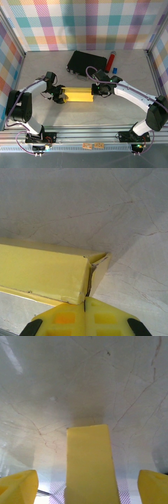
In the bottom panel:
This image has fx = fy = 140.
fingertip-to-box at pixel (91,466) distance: 0.3 inches
